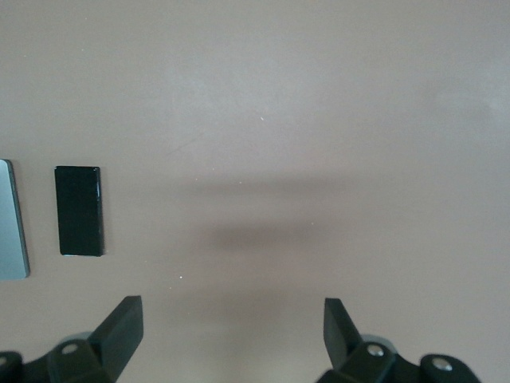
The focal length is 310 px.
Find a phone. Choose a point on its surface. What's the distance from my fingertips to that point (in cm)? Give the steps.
Where the fingertips would meet: pixel (236, 305), depth ≈ 16.4 cm
Phone: pixel (76, 183), depth ≈ 52.2 cm
Forward = object depth - fingertip depth = 52.2 - 16.4 = 35.8 cm
Right of the fingertips ≈ -29.6 cm
Down from the fingertips ≈ -7.6 cm
Distance = √(forward² + right² + down²) = √(35.8² + (-29.6)² + (-7.6)²) = 47.1 cm
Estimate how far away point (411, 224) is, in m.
0.558
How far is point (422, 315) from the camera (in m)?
0.591
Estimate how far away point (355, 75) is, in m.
0.508
